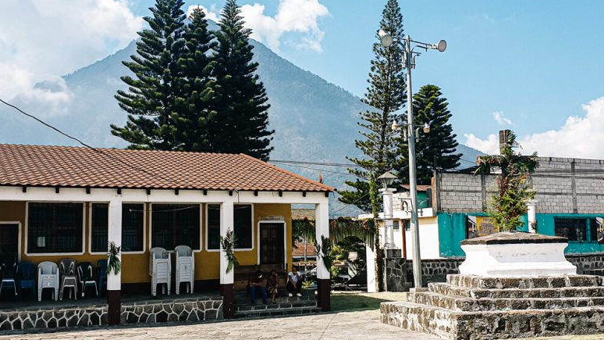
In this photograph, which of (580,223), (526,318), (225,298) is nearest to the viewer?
(526,318)

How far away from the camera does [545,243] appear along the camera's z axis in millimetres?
10193

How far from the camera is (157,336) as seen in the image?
33.4ft

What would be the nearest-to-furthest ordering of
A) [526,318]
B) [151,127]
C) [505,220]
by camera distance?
[526,318] → [505,220] → [151,127]

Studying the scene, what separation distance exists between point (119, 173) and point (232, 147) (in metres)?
16.9

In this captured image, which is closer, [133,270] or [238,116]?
[133,270]

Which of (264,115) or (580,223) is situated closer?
(580,223)

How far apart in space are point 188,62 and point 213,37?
2.36 meters

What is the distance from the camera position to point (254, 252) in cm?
1520

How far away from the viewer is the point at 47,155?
14.4 meters

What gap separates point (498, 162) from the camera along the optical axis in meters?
23.8

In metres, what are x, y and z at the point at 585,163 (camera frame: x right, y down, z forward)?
(11.64, -0.25, 25.29)

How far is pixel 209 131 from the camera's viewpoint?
2900 centimetres

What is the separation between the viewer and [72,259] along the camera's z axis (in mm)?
13230

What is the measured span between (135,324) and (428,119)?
85.6 feet

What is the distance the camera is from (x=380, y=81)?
3420 cm

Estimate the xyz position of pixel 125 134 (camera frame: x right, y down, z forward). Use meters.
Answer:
(-8.85, -1.76, 29.58)

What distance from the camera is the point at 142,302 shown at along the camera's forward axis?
40.0 feet

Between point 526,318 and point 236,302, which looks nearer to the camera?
point 526,318

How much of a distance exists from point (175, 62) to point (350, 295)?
1764 centimetres

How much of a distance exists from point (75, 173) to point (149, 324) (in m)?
3.54

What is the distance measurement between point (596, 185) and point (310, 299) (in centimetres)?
1634

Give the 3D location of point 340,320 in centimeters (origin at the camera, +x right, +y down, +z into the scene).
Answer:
(77, 302, 1203)
